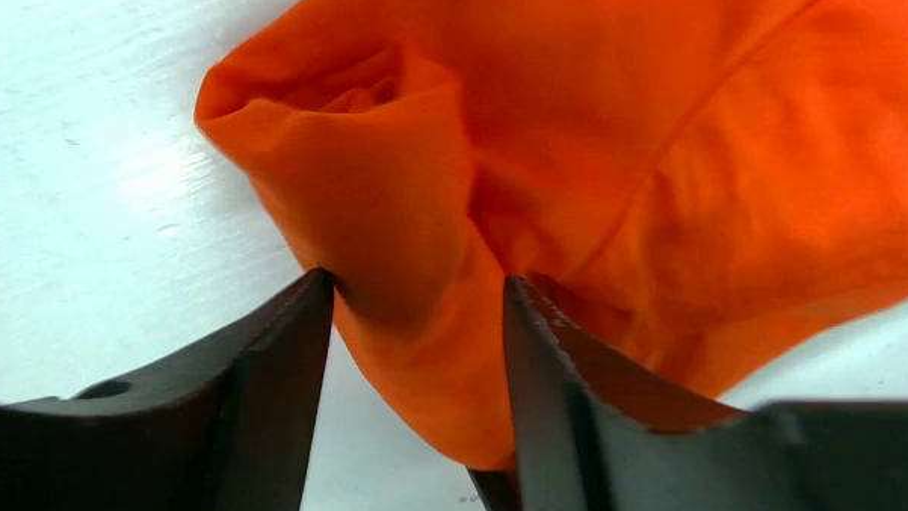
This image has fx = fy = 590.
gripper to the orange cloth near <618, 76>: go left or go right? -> With respect to the fingers, the orange cloth near <618, 76> is located on the right.
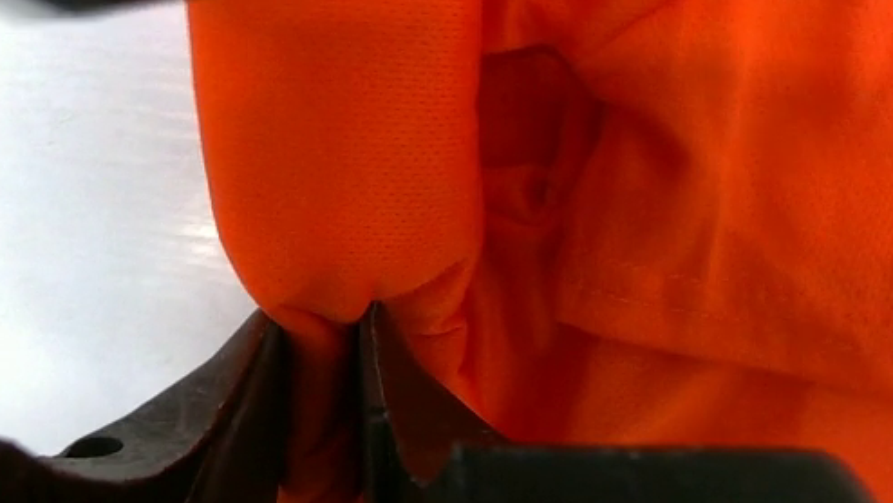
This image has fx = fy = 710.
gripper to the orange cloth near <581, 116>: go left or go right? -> With respect to the fingers, the orange cloth near <581, 116> is located on the right.
